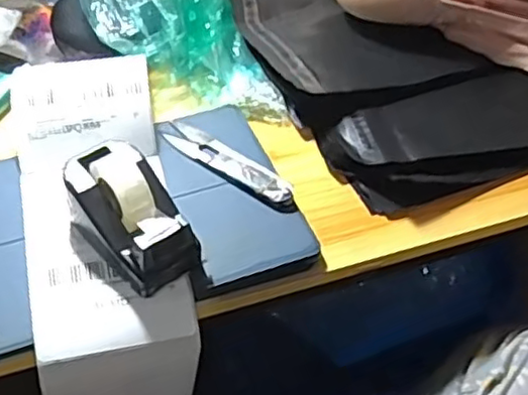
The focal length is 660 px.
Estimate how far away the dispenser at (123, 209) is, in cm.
43.4
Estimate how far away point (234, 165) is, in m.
0.492
